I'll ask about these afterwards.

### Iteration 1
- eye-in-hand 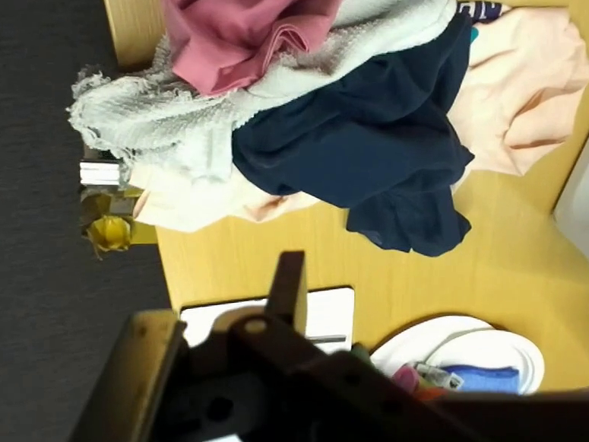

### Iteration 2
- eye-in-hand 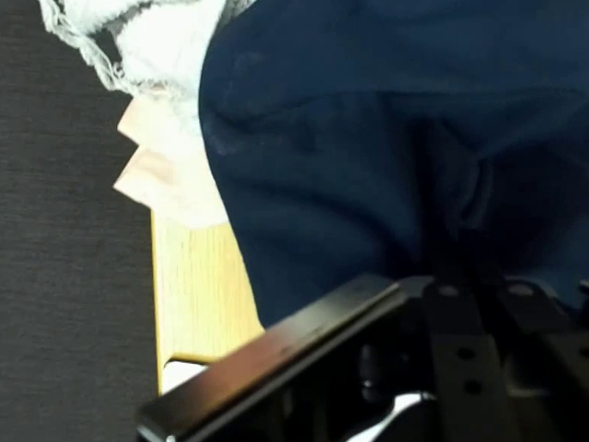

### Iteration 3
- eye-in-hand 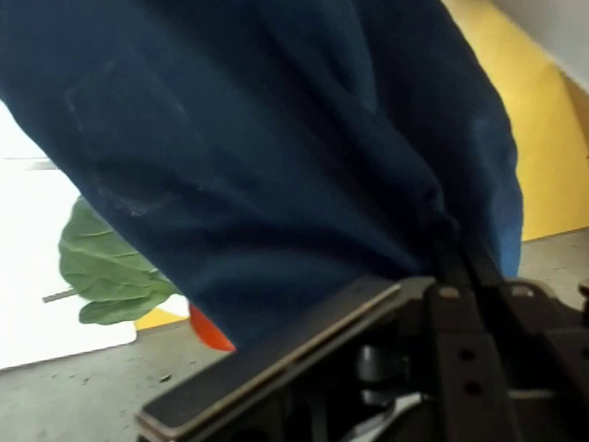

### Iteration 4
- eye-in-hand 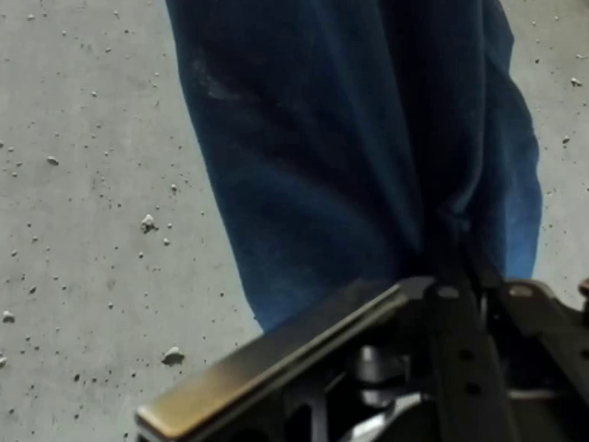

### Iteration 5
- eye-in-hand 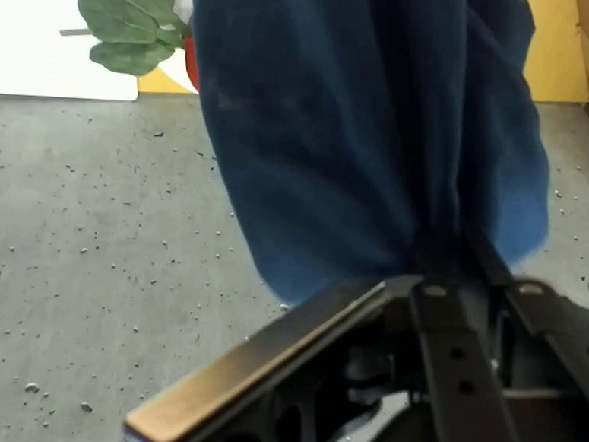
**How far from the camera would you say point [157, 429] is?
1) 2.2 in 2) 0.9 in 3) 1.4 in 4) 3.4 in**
4

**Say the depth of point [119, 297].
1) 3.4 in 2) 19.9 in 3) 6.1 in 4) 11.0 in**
2

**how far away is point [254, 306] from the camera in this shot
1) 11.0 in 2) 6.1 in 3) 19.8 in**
3

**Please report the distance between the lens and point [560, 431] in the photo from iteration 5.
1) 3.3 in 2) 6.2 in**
1

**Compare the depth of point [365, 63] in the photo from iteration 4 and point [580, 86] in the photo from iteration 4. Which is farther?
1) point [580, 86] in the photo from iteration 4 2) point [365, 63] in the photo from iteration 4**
1

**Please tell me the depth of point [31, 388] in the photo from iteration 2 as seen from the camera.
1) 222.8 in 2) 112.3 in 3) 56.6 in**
3

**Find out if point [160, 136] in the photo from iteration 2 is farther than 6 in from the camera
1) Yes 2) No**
1

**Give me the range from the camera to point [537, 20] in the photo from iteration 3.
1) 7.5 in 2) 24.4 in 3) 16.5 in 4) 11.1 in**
4

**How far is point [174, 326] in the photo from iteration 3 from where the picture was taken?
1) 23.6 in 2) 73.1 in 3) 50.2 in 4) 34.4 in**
1

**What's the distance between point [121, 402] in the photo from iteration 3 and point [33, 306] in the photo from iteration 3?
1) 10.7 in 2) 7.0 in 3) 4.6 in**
3

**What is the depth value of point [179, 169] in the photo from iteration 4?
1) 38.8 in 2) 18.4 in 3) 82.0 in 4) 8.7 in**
2

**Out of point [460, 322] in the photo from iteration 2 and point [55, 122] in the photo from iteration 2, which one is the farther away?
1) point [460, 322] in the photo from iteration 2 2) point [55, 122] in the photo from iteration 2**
2

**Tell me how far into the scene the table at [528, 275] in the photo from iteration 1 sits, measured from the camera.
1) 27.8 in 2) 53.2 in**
1

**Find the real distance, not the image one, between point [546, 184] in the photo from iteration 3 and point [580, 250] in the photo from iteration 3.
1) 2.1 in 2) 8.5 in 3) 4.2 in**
3

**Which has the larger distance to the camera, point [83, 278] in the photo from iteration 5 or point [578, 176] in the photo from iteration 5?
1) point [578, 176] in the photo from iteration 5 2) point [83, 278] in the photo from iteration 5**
1

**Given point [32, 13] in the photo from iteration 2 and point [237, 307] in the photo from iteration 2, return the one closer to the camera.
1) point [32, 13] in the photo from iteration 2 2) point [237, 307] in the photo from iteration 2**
2

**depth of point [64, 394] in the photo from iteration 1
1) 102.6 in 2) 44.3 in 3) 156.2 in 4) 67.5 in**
4

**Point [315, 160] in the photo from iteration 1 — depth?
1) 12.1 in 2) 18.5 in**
2

